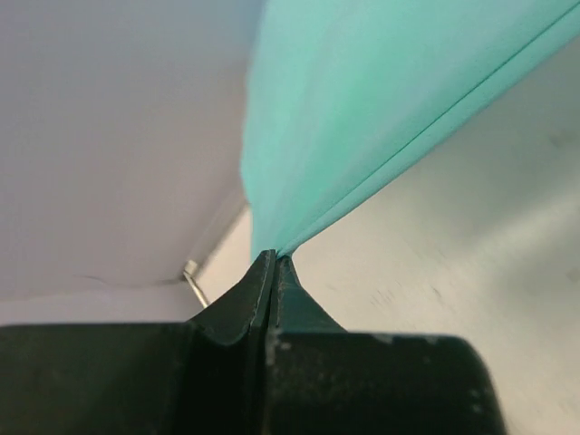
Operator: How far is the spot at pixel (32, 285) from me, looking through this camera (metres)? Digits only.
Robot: 0.465
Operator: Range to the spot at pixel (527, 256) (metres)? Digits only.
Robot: 0.351
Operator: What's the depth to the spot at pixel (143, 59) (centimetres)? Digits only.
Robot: 34.1
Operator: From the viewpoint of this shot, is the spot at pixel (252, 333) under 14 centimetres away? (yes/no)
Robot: yes
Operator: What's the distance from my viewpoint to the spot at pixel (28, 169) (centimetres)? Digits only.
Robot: 35.1
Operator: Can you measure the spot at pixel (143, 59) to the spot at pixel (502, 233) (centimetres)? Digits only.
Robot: 40.0
